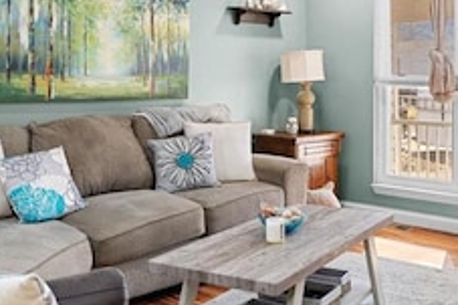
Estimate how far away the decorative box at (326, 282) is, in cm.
278.3
